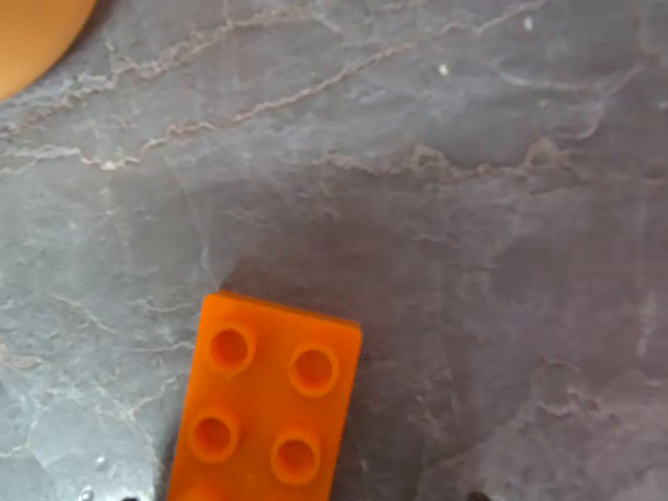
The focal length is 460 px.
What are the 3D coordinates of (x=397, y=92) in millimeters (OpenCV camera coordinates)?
(12, -30, 96)

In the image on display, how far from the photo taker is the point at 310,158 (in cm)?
9.7

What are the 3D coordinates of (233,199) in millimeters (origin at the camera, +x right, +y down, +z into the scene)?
(-22, -10, 97)

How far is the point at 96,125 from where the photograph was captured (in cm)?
9.6

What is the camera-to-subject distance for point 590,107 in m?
0.097

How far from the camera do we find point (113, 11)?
0.312 feet

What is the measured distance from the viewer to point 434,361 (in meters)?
0.098

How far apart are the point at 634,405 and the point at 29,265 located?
0.131m

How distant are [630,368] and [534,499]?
0.032 metres

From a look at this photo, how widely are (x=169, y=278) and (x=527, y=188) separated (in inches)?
3.02

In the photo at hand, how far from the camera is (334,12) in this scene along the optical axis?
96mm

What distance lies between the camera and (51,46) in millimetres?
83

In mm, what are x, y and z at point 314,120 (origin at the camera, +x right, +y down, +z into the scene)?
(-4, -25, 96)

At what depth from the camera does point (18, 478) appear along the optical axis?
3.85 inches

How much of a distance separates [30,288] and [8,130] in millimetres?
33

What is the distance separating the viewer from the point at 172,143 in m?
0.096

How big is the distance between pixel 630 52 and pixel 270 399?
95 mm

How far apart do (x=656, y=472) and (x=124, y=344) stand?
0.376 feet
